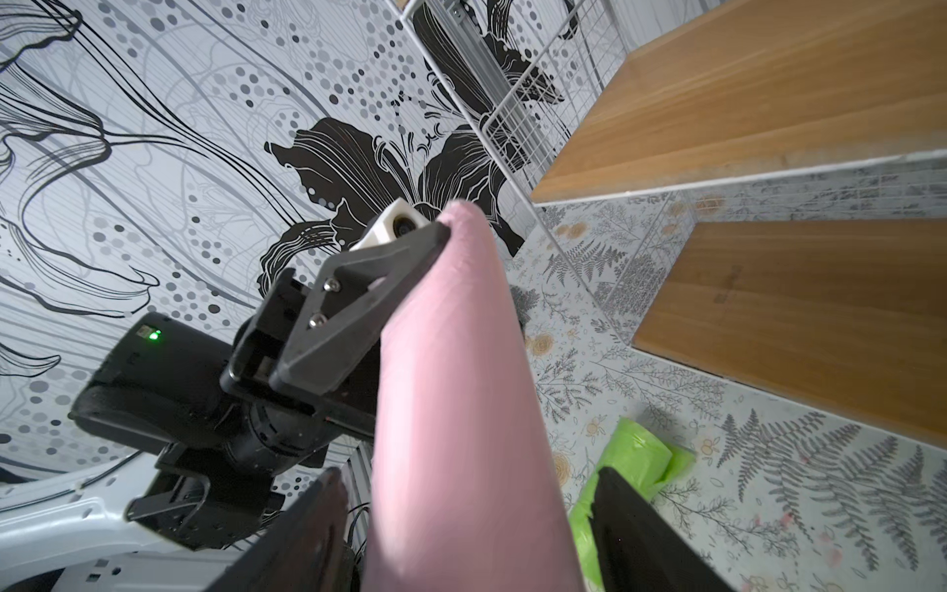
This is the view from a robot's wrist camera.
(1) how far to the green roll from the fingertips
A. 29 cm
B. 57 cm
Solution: A. 29 cm
